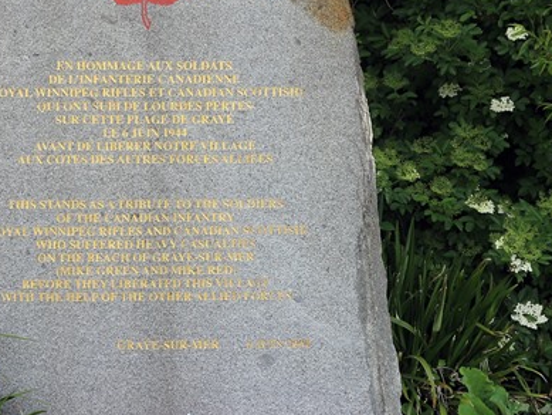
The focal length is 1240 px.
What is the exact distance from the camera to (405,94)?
5.67 meters

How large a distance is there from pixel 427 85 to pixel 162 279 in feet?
6.44

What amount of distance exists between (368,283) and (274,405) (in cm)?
56

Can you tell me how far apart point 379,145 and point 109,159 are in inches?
66.8

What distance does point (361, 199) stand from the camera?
4594 millimetres

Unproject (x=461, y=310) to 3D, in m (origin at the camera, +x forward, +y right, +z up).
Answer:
(5.26, 0.77, -0.43)

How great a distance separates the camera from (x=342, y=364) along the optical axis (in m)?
4.54

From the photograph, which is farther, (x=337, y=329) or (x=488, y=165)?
(x=488, y=165)

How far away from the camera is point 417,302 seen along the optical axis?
525 cm

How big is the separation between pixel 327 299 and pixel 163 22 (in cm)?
117

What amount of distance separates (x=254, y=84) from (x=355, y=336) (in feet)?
3.23

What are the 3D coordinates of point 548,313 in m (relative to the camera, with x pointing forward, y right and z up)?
(5.43, 1.16, -0.45)

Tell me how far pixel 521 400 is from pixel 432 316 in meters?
0.56

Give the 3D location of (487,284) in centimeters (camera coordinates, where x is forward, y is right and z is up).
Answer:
(560, 93, -34)

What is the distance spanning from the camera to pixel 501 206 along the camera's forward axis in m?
5.37

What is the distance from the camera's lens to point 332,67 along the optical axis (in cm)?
462

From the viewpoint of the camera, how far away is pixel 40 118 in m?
4.46

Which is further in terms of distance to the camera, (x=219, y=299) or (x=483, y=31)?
(x=483, y=31)

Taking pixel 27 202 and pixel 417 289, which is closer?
pixel 27 202

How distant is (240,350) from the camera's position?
14.8 ft

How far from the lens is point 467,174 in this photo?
5.51 metres
